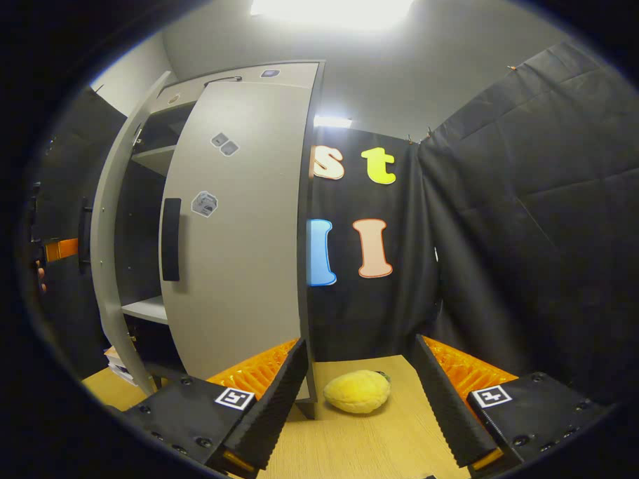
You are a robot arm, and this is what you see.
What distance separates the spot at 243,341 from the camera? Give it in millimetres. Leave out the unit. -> 331
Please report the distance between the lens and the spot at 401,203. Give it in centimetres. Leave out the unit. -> 101.6
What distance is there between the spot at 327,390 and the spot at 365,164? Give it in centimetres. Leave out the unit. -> 106.6
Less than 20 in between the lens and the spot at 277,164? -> Yep
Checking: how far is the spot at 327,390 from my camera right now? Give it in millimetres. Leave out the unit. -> 473
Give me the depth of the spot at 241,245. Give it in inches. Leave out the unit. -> 13.3
